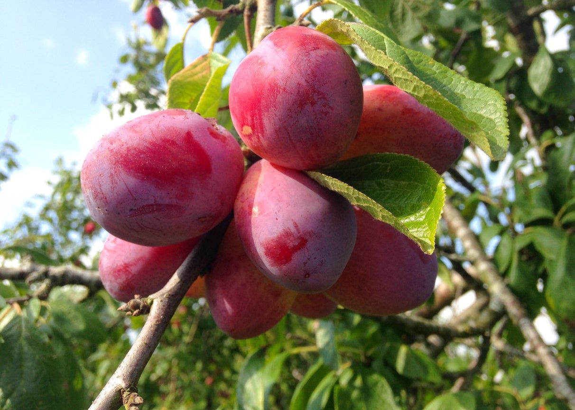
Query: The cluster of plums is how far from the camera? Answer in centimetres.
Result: roughly 18.5 centimeters
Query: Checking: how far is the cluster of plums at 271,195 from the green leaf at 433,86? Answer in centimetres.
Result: roughly 6.1 centimeters
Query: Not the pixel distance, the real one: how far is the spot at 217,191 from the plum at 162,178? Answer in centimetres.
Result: roughly 1.9 centimeters
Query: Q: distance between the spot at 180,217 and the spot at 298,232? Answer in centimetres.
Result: roughly 3.8 centimeters
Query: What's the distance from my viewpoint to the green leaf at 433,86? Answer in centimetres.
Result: roughly 17.6 centimeters
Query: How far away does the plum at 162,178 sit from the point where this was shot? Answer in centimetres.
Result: roughly 18.1 centimeters
